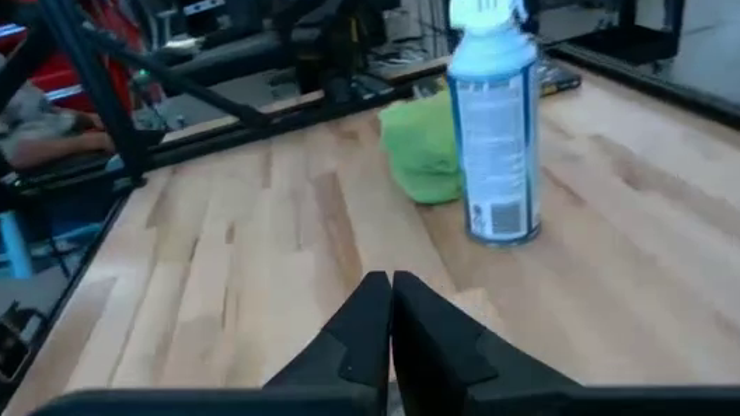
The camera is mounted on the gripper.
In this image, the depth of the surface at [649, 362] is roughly 28.7 cm.
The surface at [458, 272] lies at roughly 39.2 cm from the camera.
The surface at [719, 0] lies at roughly 324.7 cm from the camera.
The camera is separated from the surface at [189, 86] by 75.7 cm.
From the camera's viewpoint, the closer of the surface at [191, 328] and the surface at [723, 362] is the surface at [723, 362].
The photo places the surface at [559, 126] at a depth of 58.4 cm.
